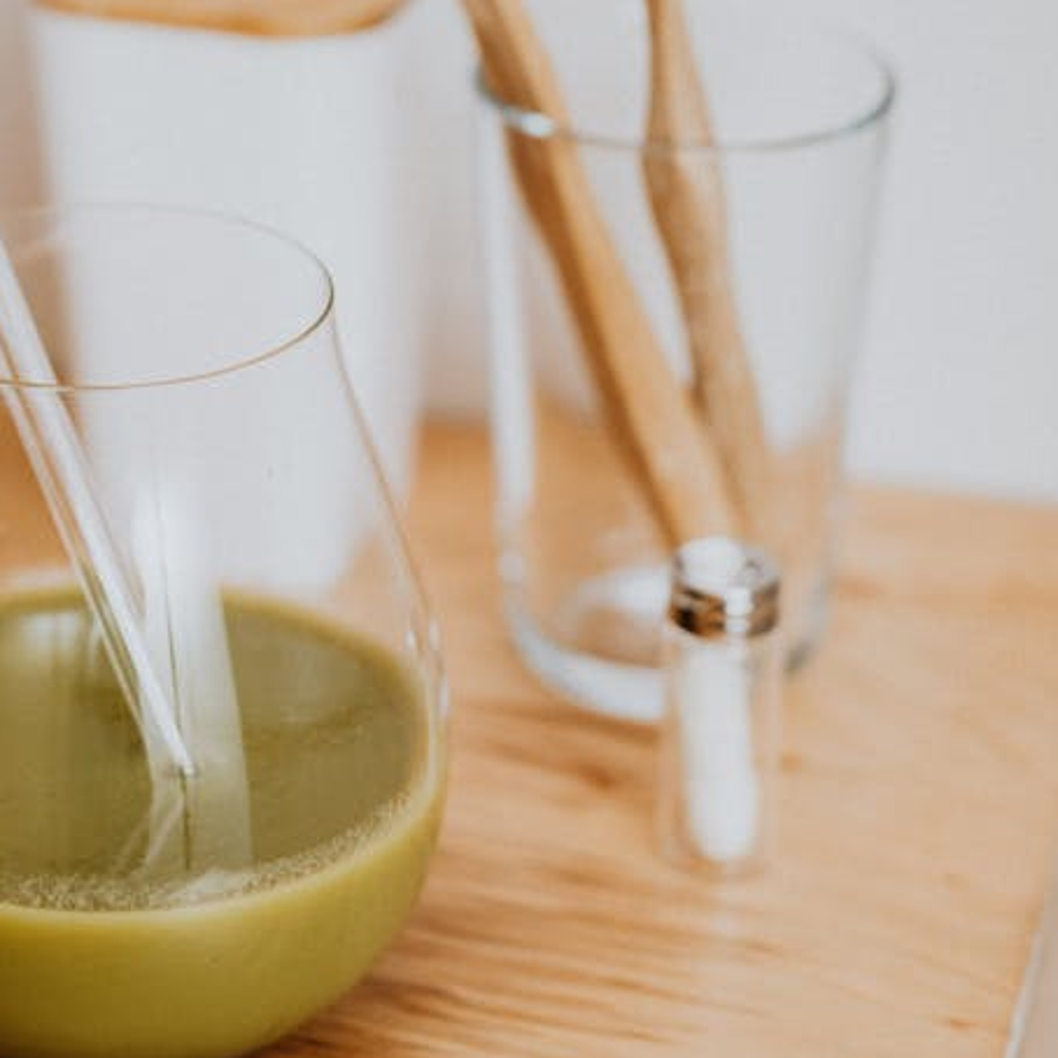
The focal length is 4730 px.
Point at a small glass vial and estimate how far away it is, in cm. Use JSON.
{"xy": [718, 707], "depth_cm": 79.5}
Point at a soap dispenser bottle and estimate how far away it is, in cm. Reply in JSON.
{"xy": [241, 33], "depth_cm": 86.2}
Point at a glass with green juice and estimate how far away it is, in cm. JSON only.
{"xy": [31, 709], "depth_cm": 71.8}
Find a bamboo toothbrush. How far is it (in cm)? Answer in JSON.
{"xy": [544, 166], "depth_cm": 83.5}
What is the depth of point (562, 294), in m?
0.843
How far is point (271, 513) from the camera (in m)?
0.719
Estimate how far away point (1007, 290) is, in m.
0.912
